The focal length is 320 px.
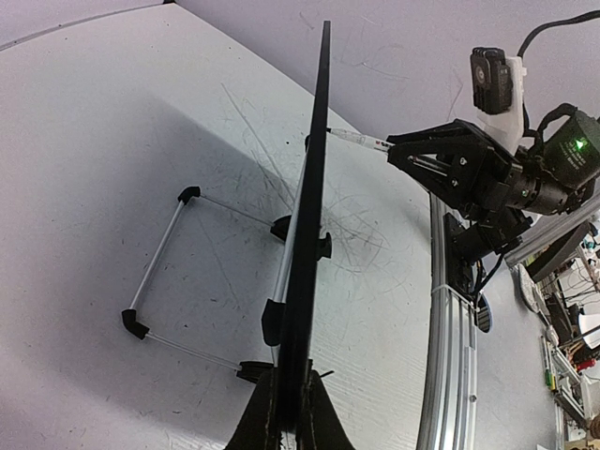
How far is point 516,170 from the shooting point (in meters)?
0.21

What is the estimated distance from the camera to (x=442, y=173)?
0.26 m

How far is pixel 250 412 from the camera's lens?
0.07 m

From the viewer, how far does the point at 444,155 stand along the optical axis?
0.839ft

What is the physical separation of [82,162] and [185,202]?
0.369 feet

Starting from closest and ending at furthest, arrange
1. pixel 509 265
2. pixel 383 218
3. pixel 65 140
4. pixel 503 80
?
pixel 503 80
pixel 65 140
pixel 383 218
pixel 509 265

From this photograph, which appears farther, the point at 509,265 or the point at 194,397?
the point at 509,265

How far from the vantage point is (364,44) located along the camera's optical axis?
1.795ft

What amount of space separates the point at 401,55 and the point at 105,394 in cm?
66.4

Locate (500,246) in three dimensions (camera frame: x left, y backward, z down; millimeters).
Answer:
(-344, -450, 45)

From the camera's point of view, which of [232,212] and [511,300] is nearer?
[232,212]

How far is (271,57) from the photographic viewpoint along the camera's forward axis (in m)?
0.60

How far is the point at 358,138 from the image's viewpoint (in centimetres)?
26.0

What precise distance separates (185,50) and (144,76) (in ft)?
0.41

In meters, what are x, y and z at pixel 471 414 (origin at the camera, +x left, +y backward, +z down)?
(-0.244, -0.331, 0.266)

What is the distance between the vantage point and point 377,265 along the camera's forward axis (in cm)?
41.4

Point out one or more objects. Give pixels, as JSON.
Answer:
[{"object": "thin wire stand", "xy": [134, 323]}]

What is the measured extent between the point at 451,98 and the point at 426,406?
1.786 ft
